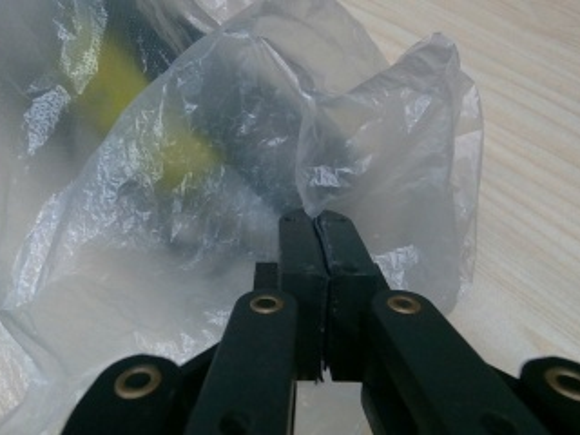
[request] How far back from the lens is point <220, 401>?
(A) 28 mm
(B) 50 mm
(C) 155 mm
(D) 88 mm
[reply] (B)
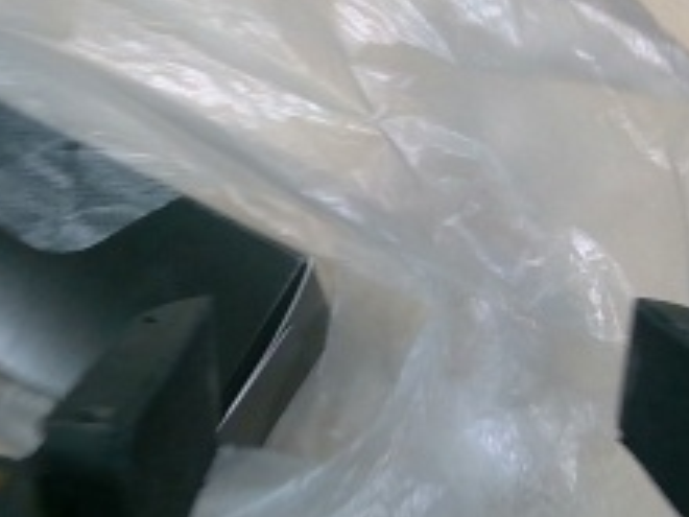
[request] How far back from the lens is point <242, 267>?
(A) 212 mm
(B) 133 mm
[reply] (B)
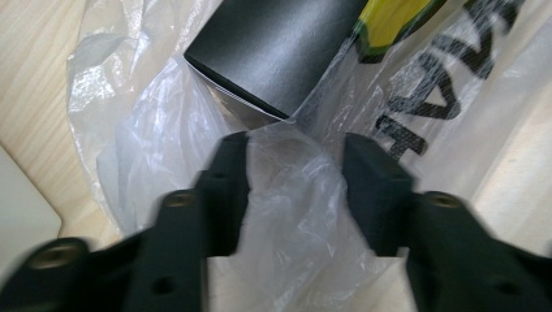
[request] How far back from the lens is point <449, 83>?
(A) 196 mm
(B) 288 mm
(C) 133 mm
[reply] (C)
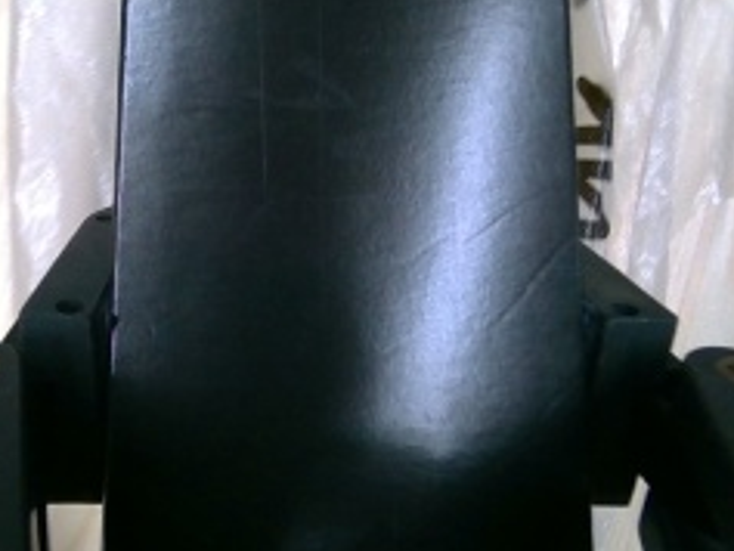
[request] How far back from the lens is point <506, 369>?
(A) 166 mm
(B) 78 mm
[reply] (B)
